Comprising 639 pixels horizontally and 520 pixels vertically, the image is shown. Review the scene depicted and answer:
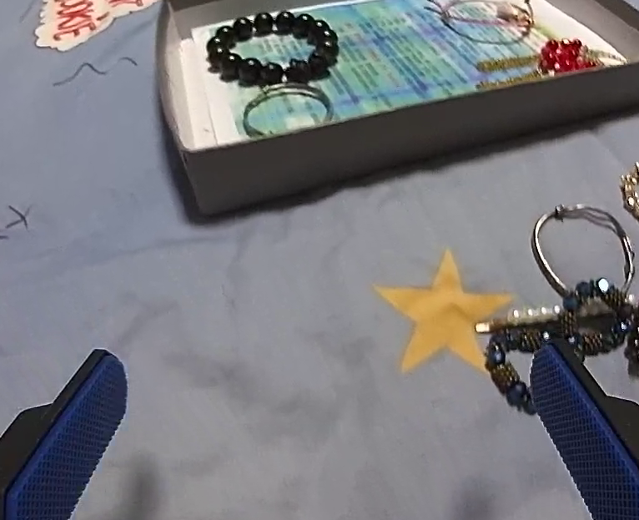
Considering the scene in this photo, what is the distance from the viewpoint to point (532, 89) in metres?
0.215

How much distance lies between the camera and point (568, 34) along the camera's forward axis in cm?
30.7

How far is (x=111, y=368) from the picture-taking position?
4.19 inches

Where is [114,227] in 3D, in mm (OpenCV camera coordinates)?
(-90, -13, 215)

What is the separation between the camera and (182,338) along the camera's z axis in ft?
0.566

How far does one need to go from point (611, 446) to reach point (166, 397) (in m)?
0.132

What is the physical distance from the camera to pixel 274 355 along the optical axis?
0.561 ft

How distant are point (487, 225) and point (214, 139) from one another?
0.138 meters

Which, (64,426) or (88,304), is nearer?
(64,426)

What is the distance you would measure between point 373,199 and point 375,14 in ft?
0.623

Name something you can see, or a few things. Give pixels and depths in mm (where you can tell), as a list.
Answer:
- blue beaded bracelet (546, 339)
- grey tray (398, 128): 210 mm
- pink cord bracelet (485, 9)
- black bead bracelet (271, 45)
- thin silver bangle (287, 108)
- cartoon-print bedspread (79, 260): 197 mm

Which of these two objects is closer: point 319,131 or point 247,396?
point 247,396

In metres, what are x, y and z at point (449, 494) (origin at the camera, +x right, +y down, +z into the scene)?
(0.041, 0.076, 0.149)

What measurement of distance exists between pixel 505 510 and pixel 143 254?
0.531 ft

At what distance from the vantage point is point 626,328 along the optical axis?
174 millimetres

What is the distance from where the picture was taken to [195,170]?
0.198 m

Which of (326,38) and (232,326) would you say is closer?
(232,326)

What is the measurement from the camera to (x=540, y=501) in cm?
14.7
